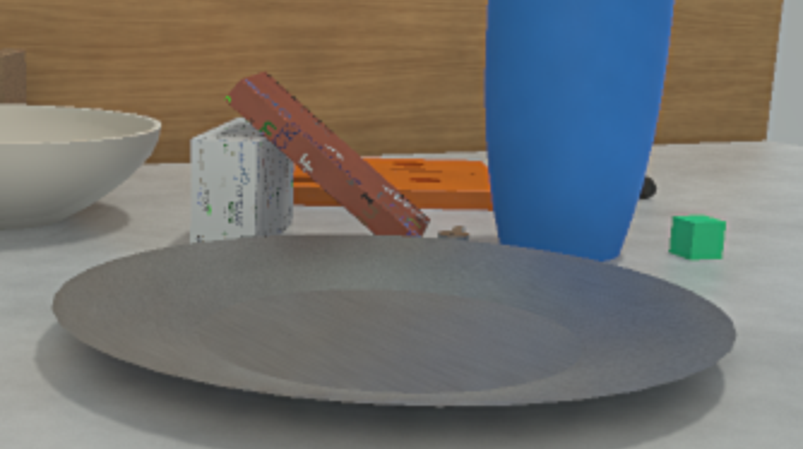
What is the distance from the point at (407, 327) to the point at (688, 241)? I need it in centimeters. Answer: About 24 centimeters
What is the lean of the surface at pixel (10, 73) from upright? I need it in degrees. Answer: About 0°
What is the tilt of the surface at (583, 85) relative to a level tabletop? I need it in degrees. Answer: About 87°
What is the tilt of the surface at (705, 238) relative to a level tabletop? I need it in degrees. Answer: About 89°
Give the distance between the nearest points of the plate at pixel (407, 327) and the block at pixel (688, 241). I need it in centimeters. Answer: About 12 centimeters
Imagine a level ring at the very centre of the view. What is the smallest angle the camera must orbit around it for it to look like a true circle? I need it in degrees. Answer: About 79°
